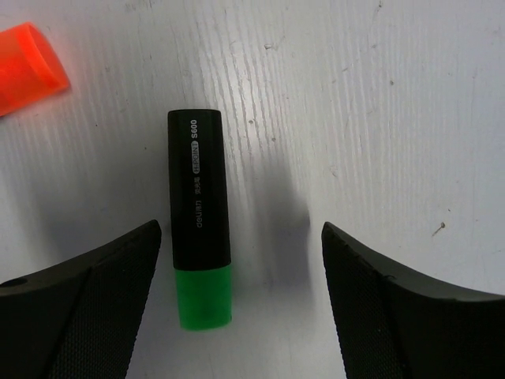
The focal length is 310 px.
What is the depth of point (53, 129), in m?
0.14
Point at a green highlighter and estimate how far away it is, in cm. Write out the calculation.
Position in the image: (199, 203)
Opposite edges: (194, 110), (205, 328)
Size in pixels = sqrt((205 - 194)^2 + (328 - 110)^2) = 218 px
Actual size: about 10.2 cm
Distance from the camera = focal length * actual size / size in pixels = 310 * 10.2 / 218 = 14.5 cm
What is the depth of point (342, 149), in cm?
15.9
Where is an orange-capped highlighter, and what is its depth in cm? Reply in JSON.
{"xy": [32, 73], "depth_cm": 11.7}
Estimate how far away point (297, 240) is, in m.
0.17
